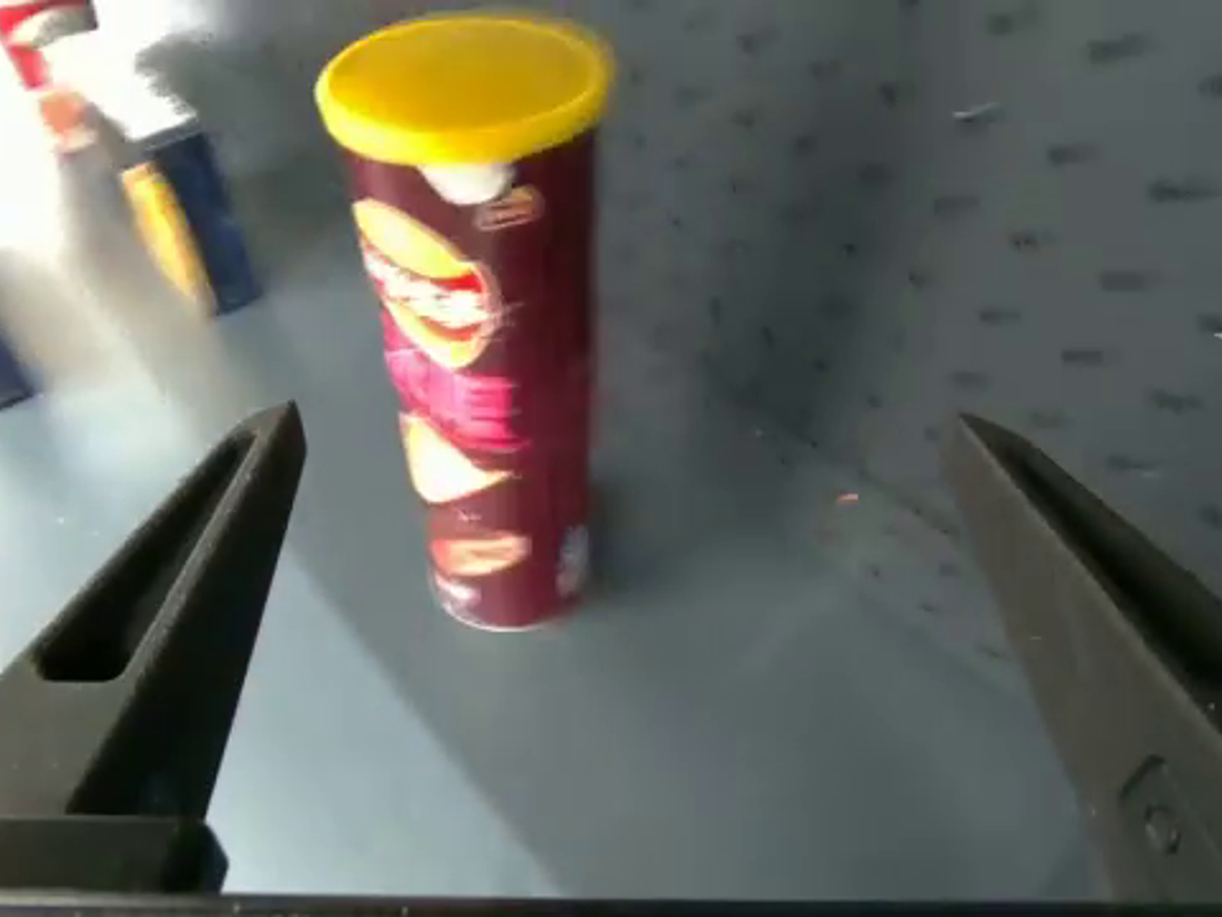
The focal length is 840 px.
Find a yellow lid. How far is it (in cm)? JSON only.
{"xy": [451, 90], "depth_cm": 20.3}
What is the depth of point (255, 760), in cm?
31.4
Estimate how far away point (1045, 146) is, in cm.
22.4
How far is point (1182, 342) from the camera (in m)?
0.224
